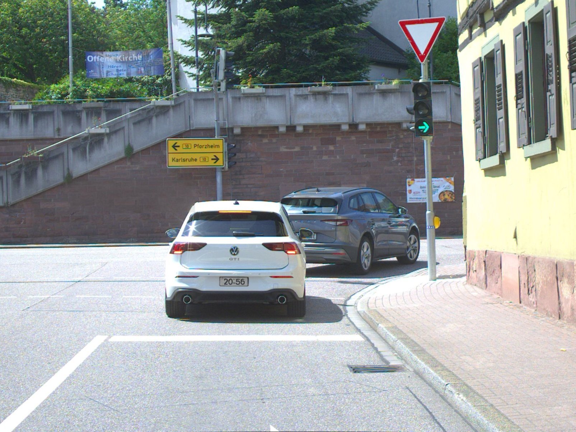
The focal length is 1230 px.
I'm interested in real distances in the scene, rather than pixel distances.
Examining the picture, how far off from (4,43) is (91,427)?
57.5 m

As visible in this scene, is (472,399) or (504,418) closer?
(504,418)

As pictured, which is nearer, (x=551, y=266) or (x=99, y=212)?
(x=551, y=266)

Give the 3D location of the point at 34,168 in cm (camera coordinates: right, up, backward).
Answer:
(-893, 166, -4355)

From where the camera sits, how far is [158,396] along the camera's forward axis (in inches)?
366

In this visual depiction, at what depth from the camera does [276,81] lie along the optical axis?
49.1 metres

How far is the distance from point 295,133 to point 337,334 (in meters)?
30.8

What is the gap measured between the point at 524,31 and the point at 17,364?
24.1 ft

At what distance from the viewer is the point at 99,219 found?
43735mm

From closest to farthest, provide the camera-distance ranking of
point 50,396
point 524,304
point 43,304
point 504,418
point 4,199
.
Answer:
point 504,418 < point 50,396 < point 524,304 < point 43,304 < point 4,199

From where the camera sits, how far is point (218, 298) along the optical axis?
14748 millimetres

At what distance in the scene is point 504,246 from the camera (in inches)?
650

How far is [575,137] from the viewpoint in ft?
40.6

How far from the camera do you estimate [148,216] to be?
1722 inches

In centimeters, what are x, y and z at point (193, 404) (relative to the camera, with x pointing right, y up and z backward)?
(-69, -137, -902)

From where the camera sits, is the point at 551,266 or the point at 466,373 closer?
the point at 466,373

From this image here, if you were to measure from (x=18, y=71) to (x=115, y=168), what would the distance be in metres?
25.2

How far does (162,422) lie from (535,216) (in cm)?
737

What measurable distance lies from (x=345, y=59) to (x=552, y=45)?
34453mm

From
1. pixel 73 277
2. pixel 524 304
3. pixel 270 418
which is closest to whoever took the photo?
pixel 270 418

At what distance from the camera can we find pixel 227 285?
14590 mm

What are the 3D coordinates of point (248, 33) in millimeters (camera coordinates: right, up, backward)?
(-1637, 7453, -50658)

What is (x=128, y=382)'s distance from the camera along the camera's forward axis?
1006 cm
